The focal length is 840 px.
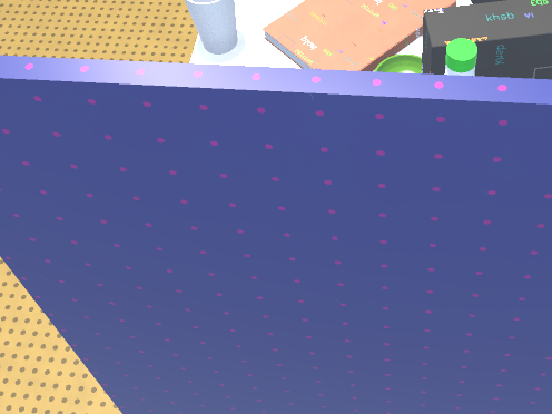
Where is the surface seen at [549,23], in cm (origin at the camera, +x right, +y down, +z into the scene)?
(31.0, -20.8, 92.8)

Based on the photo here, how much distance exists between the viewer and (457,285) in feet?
2.253

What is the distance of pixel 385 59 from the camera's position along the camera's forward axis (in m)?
1.178

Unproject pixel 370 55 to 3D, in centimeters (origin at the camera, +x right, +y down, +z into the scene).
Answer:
(13.5, -21.9, 119.2)

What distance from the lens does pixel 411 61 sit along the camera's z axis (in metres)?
1.182

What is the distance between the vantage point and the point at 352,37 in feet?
3.988

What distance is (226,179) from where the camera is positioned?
2.001 ft

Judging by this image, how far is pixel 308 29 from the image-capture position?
1235 millimetres

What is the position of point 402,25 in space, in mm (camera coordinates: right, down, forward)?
(186, -268, 1218)

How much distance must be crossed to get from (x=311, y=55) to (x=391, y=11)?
5.68 inches

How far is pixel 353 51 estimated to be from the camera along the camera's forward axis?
1.199m

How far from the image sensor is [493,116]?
0.504m

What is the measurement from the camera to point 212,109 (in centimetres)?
54.4
